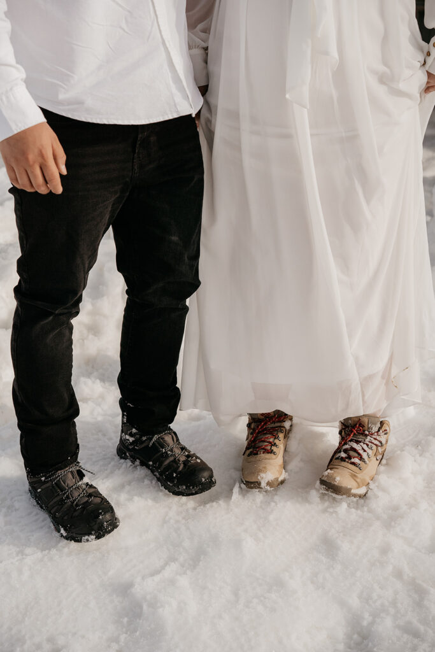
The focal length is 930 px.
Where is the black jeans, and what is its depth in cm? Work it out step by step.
Position in the image: (145, 260)
Edge pixels: (54, 465), (142, 127)
Size in pixels = √((142 - 54)² + (465 - 127)²) = 349 px
Physical size ≈ 75.3 cm
Distance = focal length × physical size / size in pixels = 930 × 75.3 / 349 = 200.7 cm
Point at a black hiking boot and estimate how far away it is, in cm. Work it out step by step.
Position in the image: (165, 460)
Edge pixels: (121, 432), (211, 488)
Size in pixels = √((211 - 121)² + (488 - 432)²) = 106 px
Physical size ≈ 24.9 cm
Distance = focal length × physical size / size in pixels = 930 × 24.9 / 106 = 218.5 cm
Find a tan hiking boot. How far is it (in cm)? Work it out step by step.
Position in the image: (265, 449)
Edge pixels: (258, 488), (276, 409)
Size in pixels = √((276 - 258)² + (488 - 409)²) = 81 px
Physical size ≈ 19.4 cm
Distance = focal length × physical size / size in pixels = 930 × 19.4 / 81 = 222.7 cm
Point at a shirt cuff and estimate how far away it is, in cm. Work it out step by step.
Position in the image: (199, 65)
Edge pixels: (197, 48), (202, 85)
Size in pixels = √((202 - 197)² + (85 - 48)²) = 37 px
Physical size ≈ 8.5 cm
Distance = focal length × physical size / size in pixels = 930 × 8.5 / 37 = 213.6 cm
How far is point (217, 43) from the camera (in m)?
2.024
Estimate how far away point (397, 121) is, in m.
2.066
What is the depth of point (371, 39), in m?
1.998
